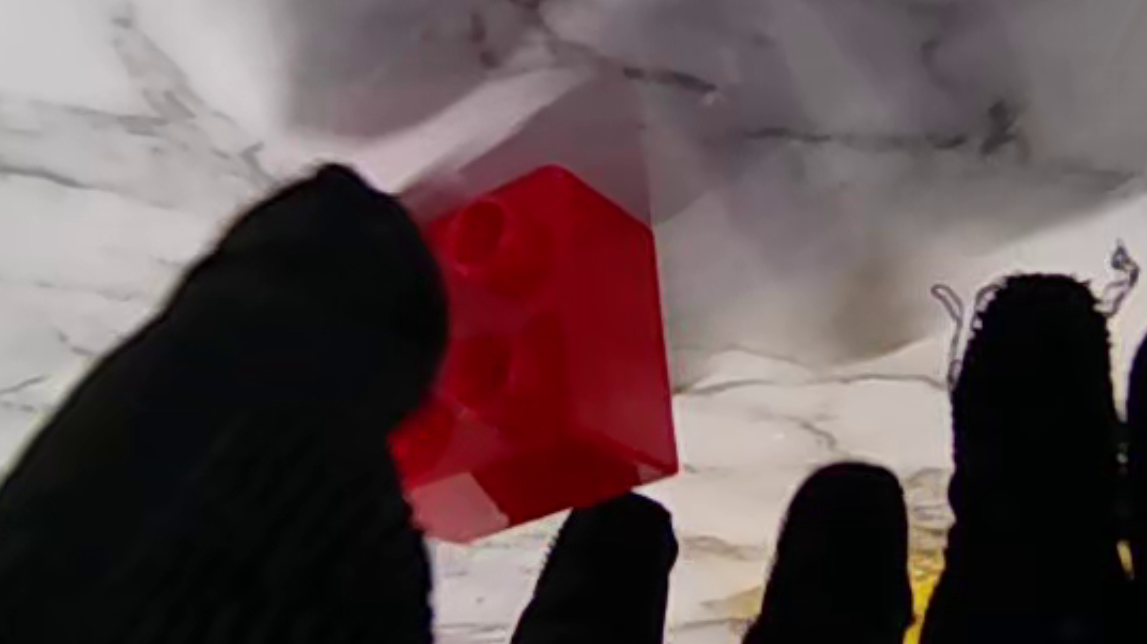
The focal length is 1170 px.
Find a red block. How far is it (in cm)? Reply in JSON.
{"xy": [538, 437], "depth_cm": 11.0}
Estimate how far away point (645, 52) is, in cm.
11.4
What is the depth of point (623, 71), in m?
0.116
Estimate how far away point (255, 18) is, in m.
0.103
